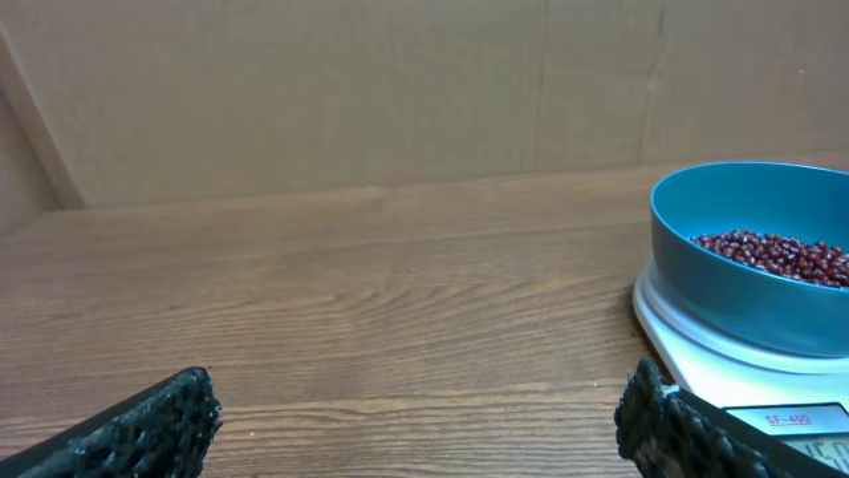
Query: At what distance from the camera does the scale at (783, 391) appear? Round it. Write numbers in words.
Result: twenty-five centimetres
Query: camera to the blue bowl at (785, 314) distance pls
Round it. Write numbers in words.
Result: twenty-three centimetres
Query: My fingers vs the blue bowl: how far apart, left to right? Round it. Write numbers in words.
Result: right nineteen centimetres
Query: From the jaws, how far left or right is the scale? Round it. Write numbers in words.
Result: right twenty-one centimetres
